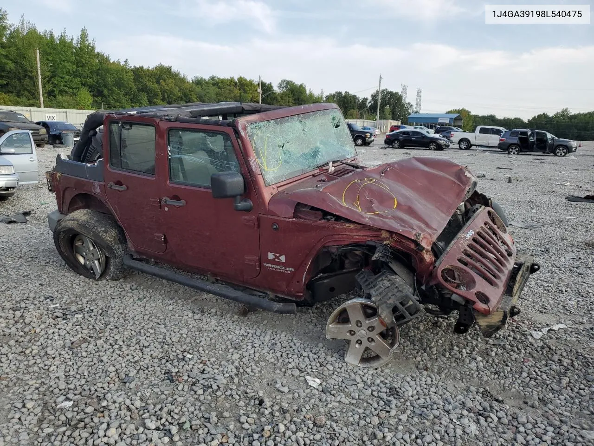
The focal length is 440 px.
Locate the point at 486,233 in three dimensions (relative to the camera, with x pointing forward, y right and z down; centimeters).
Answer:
(384, 167, 9)

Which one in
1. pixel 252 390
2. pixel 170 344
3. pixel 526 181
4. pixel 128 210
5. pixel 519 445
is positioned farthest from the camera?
pixel 526 181

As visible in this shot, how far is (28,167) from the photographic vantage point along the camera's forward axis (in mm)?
9695

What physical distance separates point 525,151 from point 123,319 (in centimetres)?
2583

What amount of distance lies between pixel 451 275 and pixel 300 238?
1.18m

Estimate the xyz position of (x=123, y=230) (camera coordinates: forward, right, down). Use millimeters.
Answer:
(4898, -1955, 81)

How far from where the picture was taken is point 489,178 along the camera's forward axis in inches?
565

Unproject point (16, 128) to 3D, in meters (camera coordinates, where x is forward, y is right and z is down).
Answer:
(18.14, -11.69, -3.93)

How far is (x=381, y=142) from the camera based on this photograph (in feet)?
113

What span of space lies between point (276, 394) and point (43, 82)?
196ft

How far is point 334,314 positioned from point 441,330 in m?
1.17

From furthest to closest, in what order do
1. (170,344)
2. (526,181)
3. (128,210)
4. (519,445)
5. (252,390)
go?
(526,181) → (128,210) → (170,344) → (252,390) → (519,445)

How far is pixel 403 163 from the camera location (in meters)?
4.18

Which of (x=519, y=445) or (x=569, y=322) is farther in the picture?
(x=569, y=322)

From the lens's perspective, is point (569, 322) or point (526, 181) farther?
point (526, 181)

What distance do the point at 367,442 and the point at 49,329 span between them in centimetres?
305

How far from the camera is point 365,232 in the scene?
3279 mm

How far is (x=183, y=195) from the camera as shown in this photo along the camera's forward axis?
4066mm

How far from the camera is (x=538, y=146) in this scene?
24.4 meters

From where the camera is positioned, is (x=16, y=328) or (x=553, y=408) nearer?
(x=553, y=408)

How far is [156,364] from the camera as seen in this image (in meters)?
3.50

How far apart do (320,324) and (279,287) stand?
62 cm

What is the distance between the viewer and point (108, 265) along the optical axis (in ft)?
16.2
